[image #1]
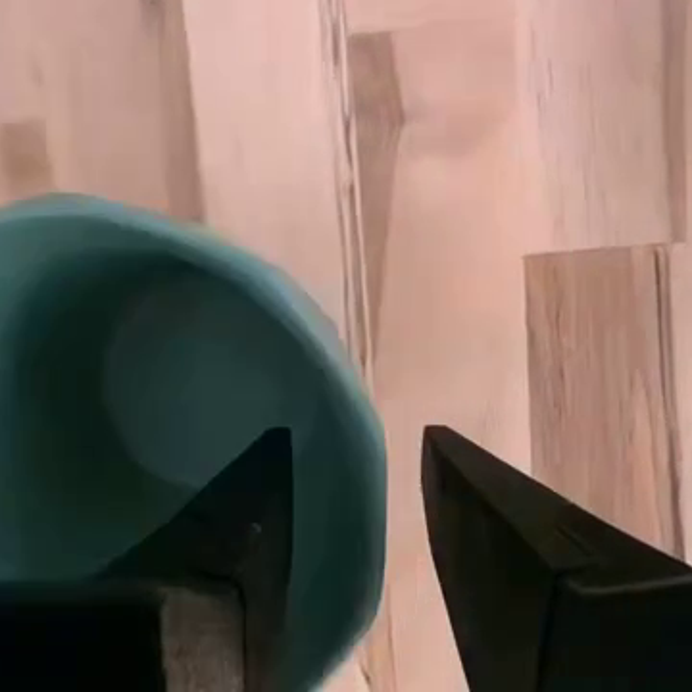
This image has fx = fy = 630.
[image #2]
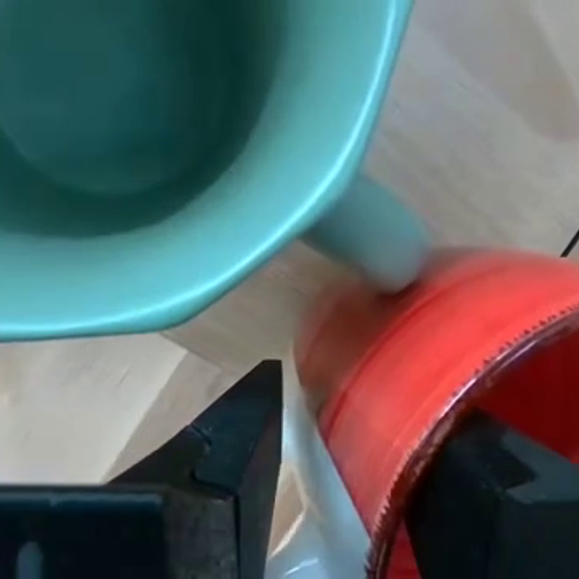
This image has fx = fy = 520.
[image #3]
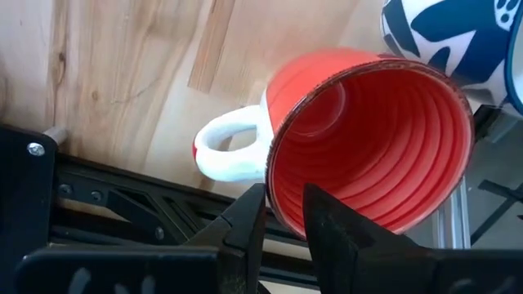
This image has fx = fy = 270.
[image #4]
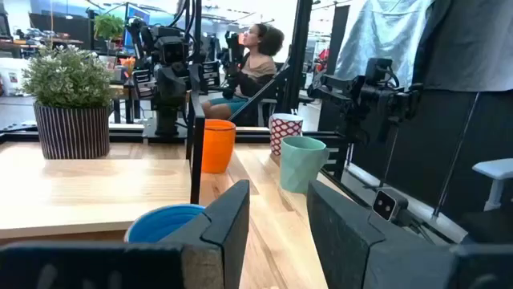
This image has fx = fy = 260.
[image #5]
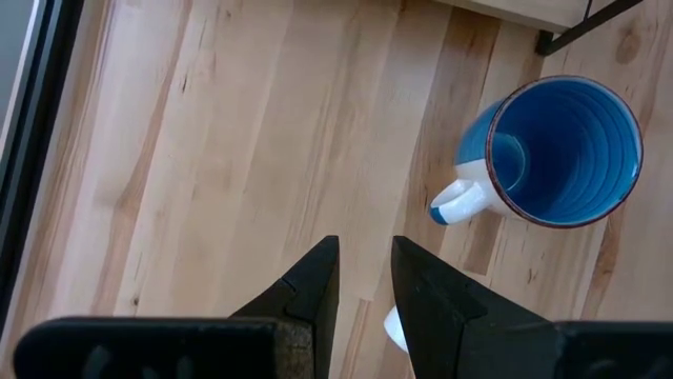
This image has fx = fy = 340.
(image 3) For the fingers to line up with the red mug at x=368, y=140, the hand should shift 48 mm right.
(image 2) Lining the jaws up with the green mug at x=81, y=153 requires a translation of 73 mm left and 42 mm up.
